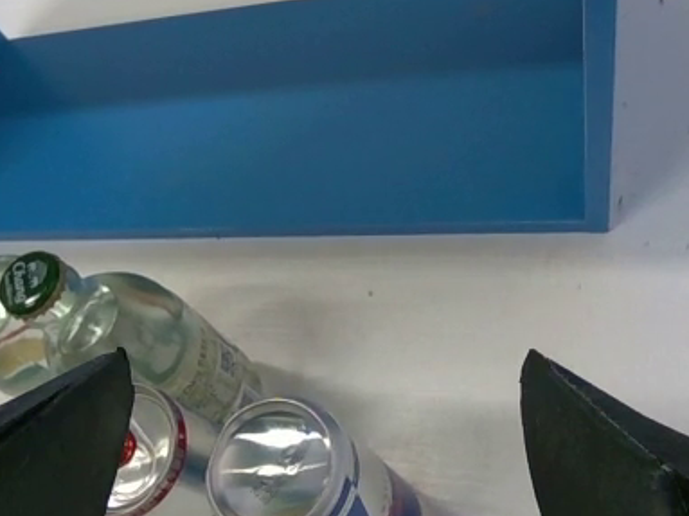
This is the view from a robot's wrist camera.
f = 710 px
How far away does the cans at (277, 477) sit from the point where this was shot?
around 23.1 centimeters
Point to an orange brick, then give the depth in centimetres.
orange brick not visible
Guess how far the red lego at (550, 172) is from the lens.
not in the image
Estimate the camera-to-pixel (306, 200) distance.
around 44.5 centimeters
